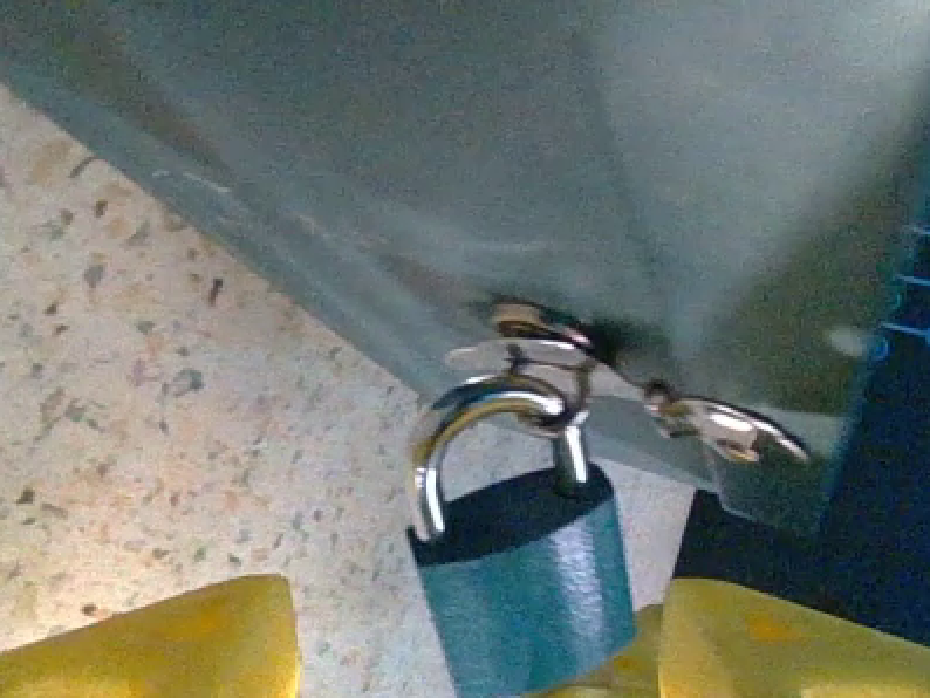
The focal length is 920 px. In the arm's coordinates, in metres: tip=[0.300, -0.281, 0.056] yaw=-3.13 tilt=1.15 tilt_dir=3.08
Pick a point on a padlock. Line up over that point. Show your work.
Padlock: at (521, 572)
Where the gripper would land: (136, 493)
Error right in the image ~ 0.010 m
Error up in the image ~ -0.003 m
Image right, in the arm's axes = (cos(yaw), sin(yaw)) = (cos(-3.13), sin(-3.13)) = (-1.000, -0.012)
Image up, in the arm's axes = (-sin(yaw), cos(yaw)) = (0.012, -1.000)
Move = error right * image right + error up * image up = 0.010 * (-1.000, -0.012) + (-0.003) * (0.012, -1.000) = (-0.010, 0.003) m
Goal = tip + move = (0.300, -0.281) + (-0.010, 0.003) = (0.290, -0.278) m
Length of the move = sqrt((-0.010)**2 + 0.003**2) = 0.010 m
Lined up before moving (within 0.02 m)? 0.010 < 0.02, so yes
